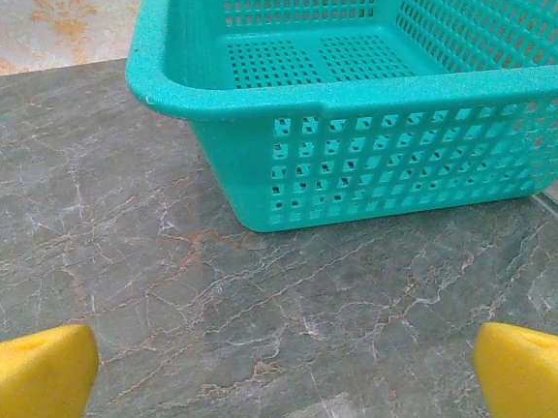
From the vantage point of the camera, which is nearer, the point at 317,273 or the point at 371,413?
the point at 371,413

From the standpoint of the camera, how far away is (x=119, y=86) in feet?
1.111

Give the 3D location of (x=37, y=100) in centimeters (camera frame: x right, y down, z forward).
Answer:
(-20.7, -9.3, 32.2)

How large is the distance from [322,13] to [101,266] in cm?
35.0

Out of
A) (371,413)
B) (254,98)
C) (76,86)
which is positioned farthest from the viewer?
(76,86)

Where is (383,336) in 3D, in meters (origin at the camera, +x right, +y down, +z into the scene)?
(0.048, 0.058, 0.173)

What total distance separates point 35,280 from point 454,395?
0.205 meters

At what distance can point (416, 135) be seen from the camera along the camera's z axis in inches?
6.00

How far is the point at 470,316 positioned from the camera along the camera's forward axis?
0.179 metres

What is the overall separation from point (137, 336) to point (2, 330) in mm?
63

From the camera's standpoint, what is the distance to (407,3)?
383 mm

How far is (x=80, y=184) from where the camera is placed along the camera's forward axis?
246 millimetres

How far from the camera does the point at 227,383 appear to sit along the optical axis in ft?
0.522

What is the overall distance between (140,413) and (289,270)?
0.091m

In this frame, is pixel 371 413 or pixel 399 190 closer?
pixel 371 413

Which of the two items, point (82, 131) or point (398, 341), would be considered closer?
point (398, 341)

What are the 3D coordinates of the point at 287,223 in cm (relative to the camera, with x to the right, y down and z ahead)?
(0.4, 0.8, 20.4)

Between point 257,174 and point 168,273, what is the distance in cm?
7.7

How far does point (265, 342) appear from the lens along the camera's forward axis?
172mm

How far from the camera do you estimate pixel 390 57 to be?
0.373 metres

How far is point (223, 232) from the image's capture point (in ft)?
0.712

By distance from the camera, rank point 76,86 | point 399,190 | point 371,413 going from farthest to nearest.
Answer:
point 76,86 > point 399,190 > point 371,413

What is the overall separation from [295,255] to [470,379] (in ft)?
0.319
